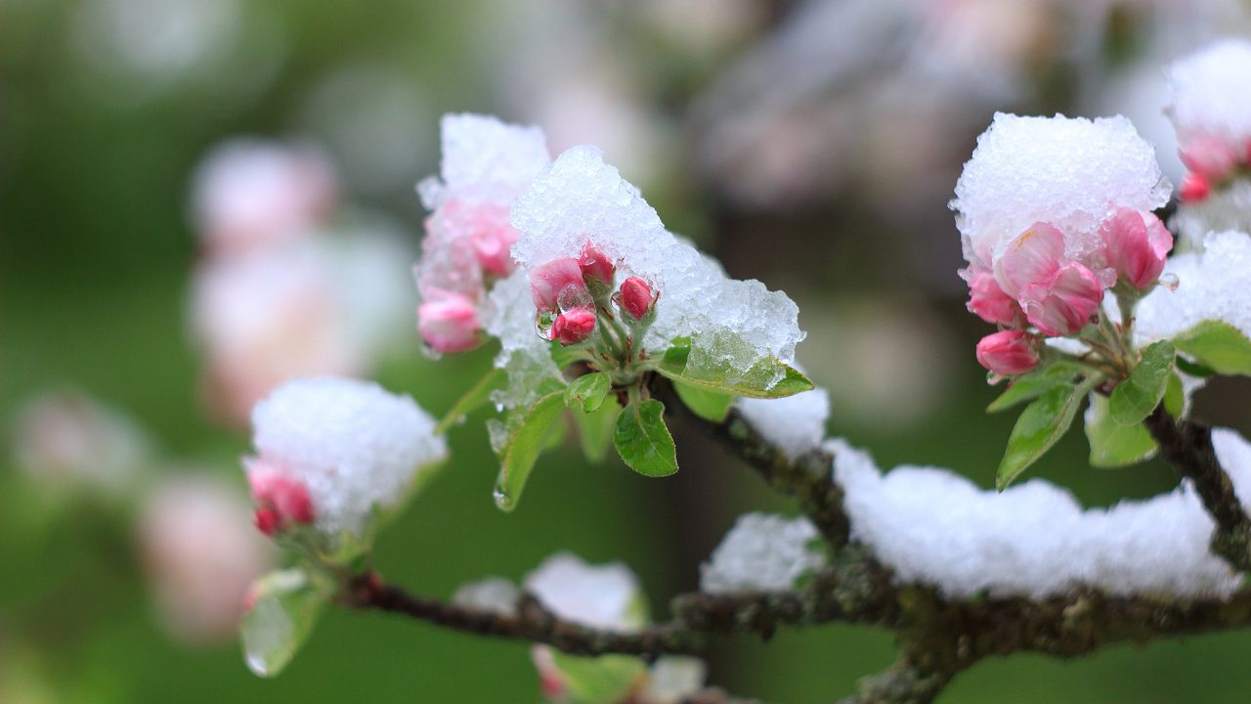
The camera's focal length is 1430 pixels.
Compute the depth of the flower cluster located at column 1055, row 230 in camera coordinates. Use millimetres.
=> 258 millimetres
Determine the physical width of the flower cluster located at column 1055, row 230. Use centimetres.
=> 4.0 centimetres
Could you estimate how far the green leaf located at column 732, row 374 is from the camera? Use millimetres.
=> 260 millimetres
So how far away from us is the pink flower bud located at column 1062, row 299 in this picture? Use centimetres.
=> 25.3 centimetres
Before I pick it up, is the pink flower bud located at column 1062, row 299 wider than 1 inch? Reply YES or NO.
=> NO
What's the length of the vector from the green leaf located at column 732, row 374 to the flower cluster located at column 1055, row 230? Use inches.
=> 2.5 inches
